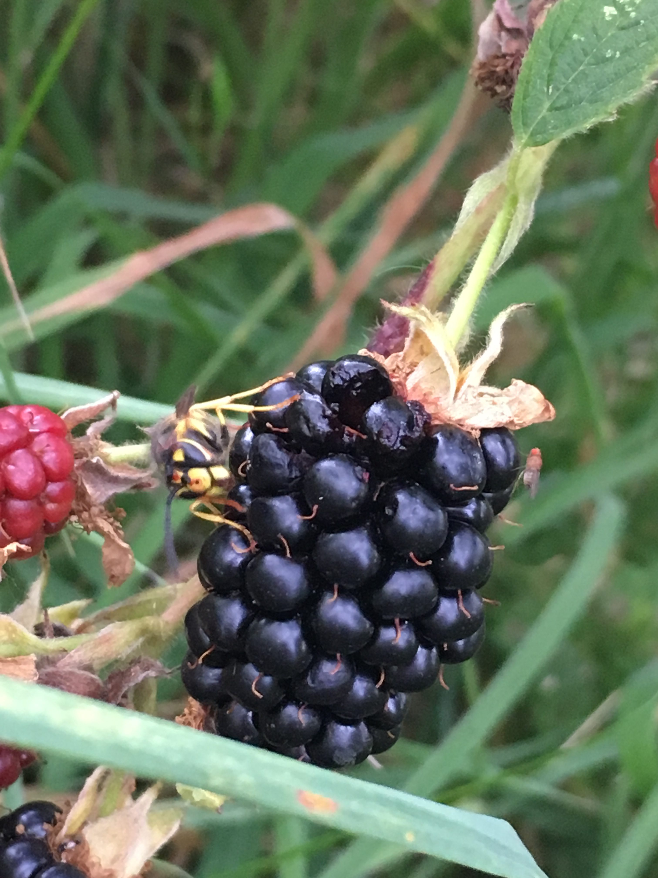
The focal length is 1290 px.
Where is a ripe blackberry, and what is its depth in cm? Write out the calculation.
Location: (344, 562)
Edge pixels: (277, 752), (396, 383)
Size in pixels = √((396 − 277)² + (752 − 383)²) = 388 px
Actual size ≈ 2.4 cm
Depth = focal length × actual size / size in pixels = 1290 × 2.4 / 388 = 8.0 cm
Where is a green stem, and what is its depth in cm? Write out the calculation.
Location: (481, 267)
Edge pixels: (451, 342), (514, 163)
Size in pixels = √((514 − 451)² + (342 − 163)²) = 190 px
Actual size ≈ 1.3 cm
Depth = focal length × actual size / size in pixels = 1290 × 1.3 / 190 = 8.8 cm
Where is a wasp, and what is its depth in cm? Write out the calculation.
Location: (200, 455)
Edge pixels: (170, 565), (214, 400)
Size in pixels = √((214 − 170)² + (565 − 400)²) = 171 px
Actual size ≈ 1.1 cm
Depth = focal length × actual size / size in pixels = 1290 × 1.1 / 171 = 8.3 cm
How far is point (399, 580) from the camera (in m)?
0.078
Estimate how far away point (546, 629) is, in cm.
12.2
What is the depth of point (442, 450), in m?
0.079
